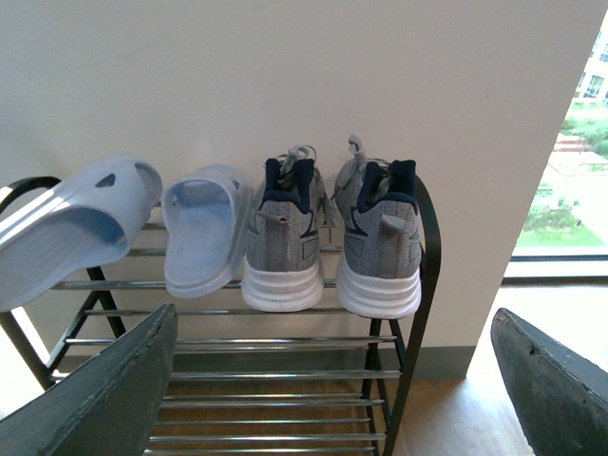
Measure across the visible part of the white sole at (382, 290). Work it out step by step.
True size ≈ 7.8 cm
Edges: (337, 281), (420, 299)
Size in the image = √((420 - 337)² + (299 - 281)²) = 85 px
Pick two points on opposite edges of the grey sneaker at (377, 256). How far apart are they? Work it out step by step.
True size ≈ 14.3 cm
Edges: (374, 160), (380, 317)
Size in the image = √((380 - 374)² + (317 - 160)²) = 157 px
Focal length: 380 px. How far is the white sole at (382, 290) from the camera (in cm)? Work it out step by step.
Depth = focal length · true size / size in the image = 380 · 7.8 / 85 = 34.9 cm
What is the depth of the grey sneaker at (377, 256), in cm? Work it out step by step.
Depth = focal length · true size / size in the image = 380 · 14.3 / 157 = 34.6 cm
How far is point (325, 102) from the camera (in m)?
0.503
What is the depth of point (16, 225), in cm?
33.8
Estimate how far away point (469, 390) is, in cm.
90.8
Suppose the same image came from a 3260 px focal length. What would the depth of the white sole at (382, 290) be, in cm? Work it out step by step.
Depth = focal length · true size / size in the image = 3260 · 7.8 / 85 = 299.2 cm
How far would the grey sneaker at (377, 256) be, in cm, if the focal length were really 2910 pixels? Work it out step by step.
Depth = focal length · true size / size in the image = 2910 · 14.3 / 157 = 265.1 cm
